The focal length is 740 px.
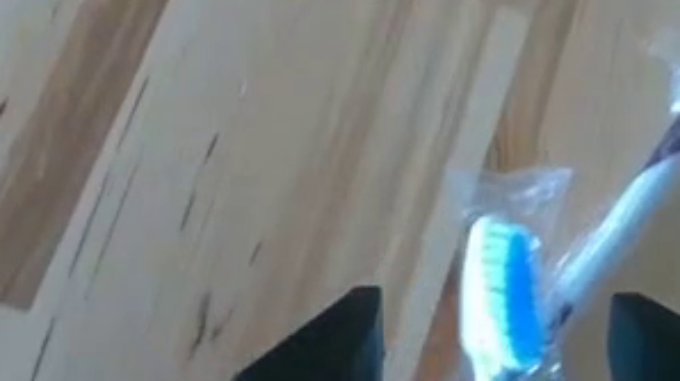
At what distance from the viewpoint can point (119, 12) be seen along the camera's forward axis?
0.192 metres

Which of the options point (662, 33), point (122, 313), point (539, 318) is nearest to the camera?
point (539, 318)

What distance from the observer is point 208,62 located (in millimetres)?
190

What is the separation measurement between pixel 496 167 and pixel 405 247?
3.2 cm

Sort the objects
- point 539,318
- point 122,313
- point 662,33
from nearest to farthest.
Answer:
point 539,318 < point 122,313 < point 662,33

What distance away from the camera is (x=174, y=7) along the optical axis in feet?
0.632

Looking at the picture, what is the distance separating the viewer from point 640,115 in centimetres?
19.4

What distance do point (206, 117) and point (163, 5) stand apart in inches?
1.22

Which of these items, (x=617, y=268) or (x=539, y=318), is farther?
(x=617, y=268)

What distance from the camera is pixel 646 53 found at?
7.76 inches

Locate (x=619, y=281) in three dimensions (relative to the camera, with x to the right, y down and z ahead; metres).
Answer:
(0.072, 0.024, 0.184)

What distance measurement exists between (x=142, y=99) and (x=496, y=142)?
0.292 ft

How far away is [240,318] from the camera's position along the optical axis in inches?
7.05

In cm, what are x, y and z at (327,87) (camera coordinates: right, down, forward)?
(-0.3, -2.6, 19.1)

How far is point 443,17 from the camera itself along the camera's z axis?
0.643 ft

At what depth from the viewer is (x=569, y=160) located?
0.190 m

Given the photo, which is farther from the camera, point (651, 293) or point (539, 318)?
point (651, 293)

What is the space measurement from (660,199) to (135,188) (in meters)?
0.133

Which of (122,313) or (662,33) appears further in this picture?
(662,33)

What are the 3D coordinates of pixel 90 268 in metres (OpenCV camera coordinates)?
(-0.058, 0.018, 0.180)

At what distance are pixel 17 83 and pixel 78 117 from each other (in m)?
0.017

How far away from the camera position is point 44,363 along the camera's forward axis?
0.175 m
